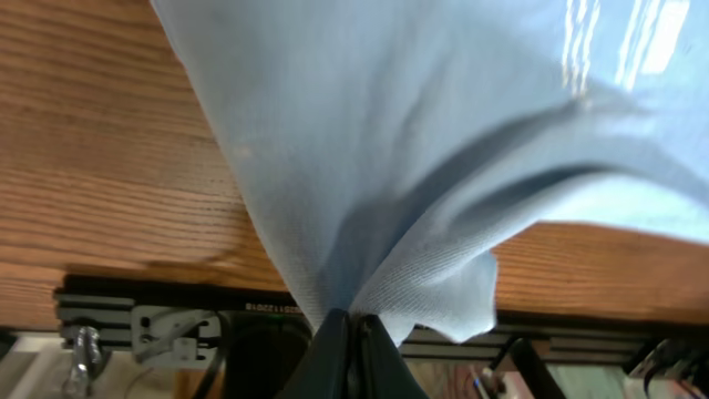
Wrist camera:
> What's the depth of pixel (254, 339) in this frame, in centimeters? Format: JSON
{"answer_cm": 25.4}
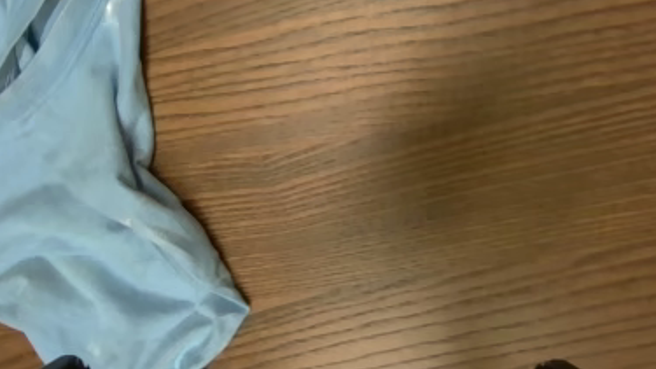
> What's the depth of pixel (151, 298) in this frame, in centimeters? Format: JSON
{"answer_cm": 37.2}
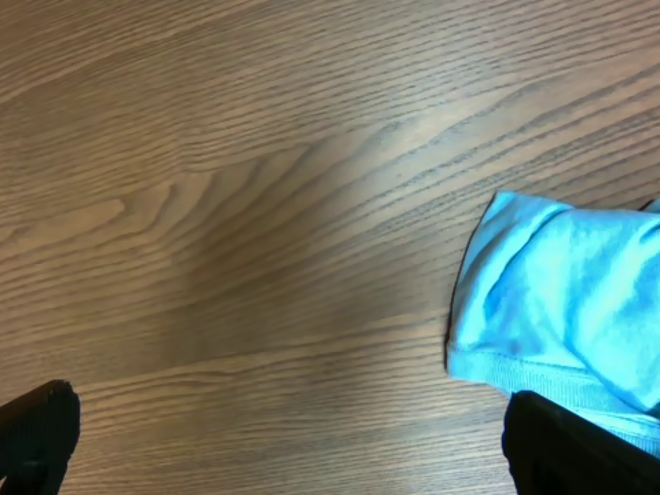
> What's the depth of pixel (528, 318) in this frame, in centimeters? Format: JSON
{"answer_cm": 28.3}
